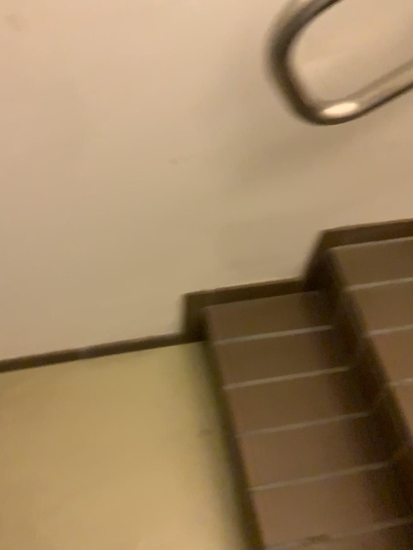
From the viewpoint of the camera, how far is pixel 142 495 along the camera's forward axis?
1.13 meters

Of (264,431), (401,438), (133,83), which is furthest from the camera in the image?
(264,431)

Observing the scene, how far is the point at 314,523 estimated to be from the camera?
96 cm

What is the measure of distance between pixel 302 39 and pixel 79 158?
1.20 feet

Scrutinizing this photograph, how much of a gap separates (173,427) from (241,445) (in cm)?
24

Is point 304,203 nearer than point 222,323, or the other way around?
point 304,203

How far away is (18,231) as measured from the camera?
87cm

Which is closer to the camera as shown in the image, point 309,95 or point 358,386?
point 309,95

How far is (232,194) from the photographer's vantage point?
91cm

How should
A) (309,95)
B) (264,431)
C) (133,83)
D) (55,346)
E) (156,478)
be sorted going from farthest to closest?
(55,346)
(156,478)
(264,431)
(309,95)
(133,83)

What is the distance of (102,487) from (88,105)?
0.84 meters

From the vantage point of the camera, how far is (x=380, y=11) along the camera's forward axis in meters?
0.66

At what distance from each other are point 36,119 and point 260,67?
0.31 m

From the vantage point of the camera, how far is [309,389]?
111cm

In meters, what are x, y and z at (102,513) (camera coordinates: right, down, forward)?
(-0.23, 0.52, 1.10)

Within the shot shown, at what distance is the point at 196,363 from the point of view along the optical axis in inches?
52.3

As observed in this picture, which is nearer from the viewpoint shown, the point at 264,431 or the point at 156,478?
the point at 264,431

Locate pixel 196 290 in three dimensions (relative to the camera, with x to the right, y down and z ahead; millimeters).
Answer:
(-22, 36, 1161)

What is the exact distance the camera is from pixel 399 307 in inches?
39.8

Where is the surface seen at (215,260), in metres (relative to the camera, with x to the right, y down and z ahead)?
(0.02, -0.03, 1.08)

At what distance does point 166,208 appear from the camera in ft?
2.98

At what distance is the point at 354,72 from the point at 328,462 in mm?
736

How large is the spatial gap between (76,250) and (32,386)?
48cm
